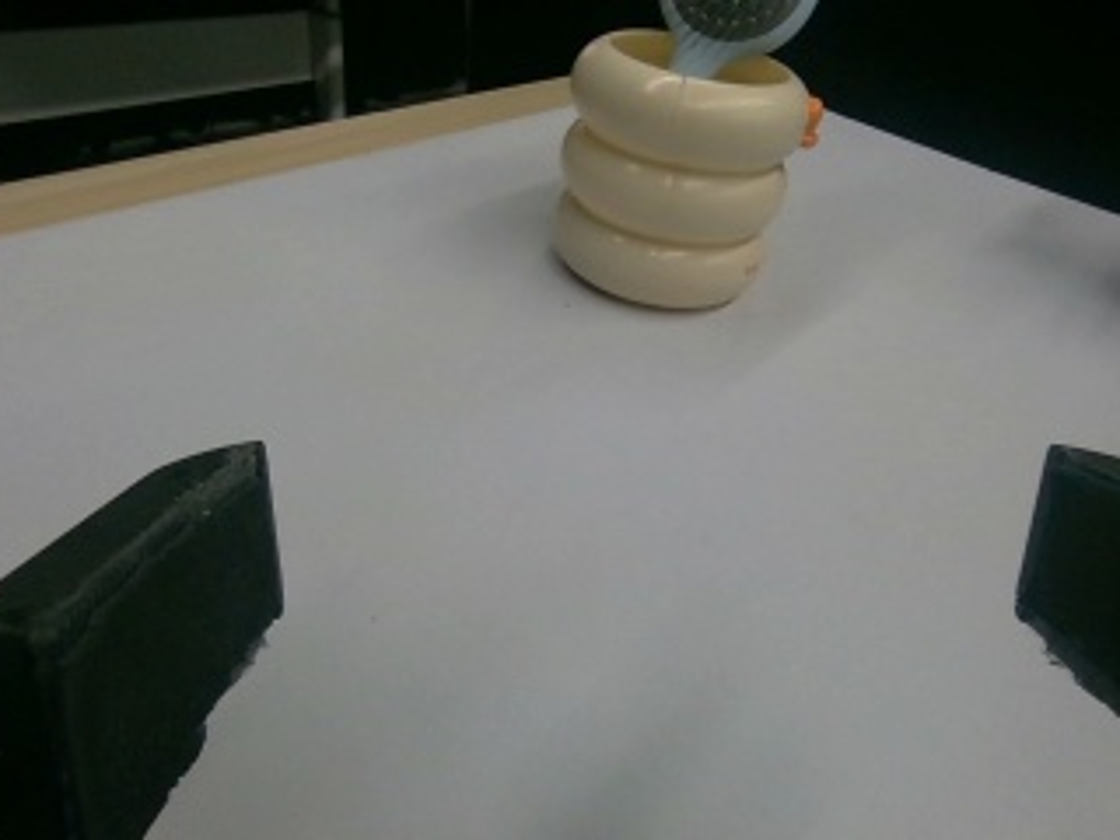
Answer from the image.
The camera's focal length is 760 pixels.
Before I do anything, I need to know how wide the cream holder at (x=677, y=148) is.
96 millimeters
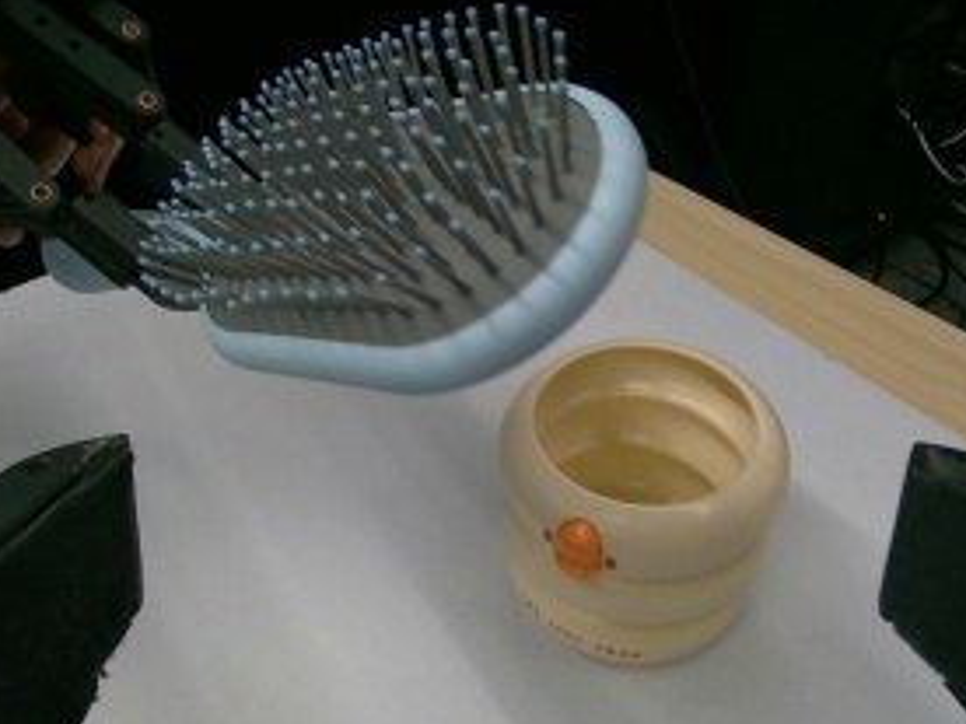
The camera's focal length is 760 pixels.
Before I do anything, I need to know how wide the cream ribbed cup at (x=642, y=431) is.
92 millimeters
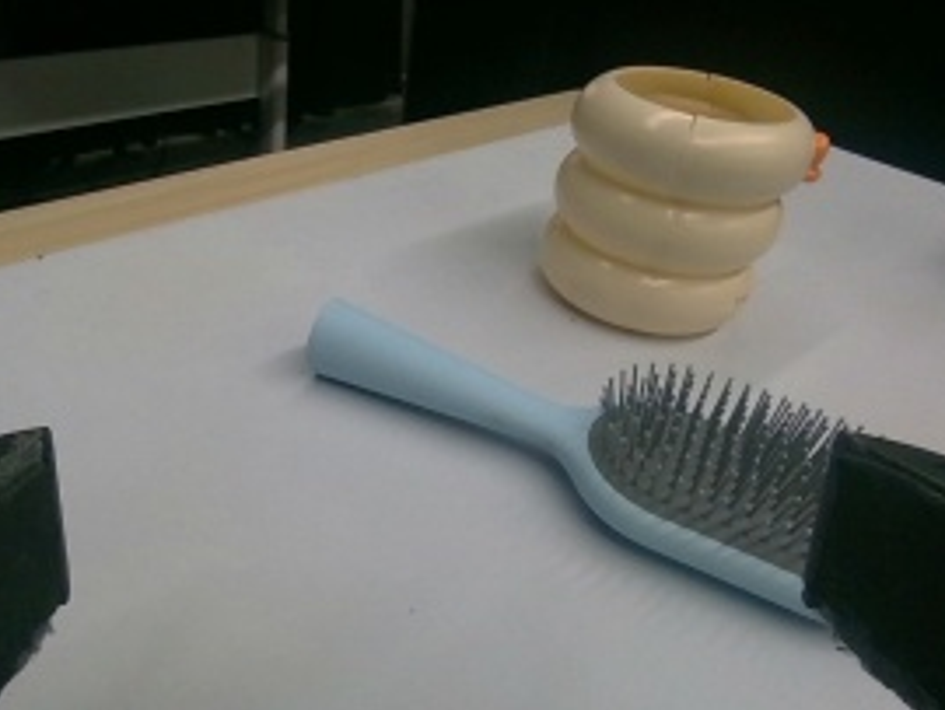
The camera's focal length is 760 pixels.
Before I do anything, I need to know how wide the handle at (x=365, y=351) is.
23 millimeters
